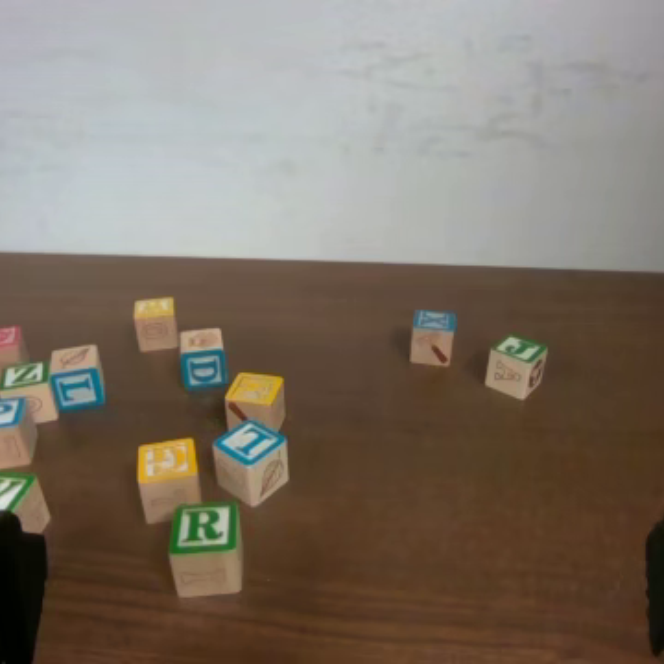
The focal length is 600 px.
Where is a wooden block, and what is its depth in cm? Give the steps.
Pixel: (166, 460)
Endpoints: (138, 484), (197, 477)
Size in pixels = √((197 - 138)² + (484 - 477)²) = 59 px
Physical size ≈ 3.0 cm
Distance from the camera = focal length × physical size / size in pixels = 600 × 3.0 / 59 = 30.5 cm
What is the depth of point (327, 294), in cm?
56.4
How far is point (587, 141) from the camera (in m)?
0.55
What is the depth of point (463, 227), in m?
0.60
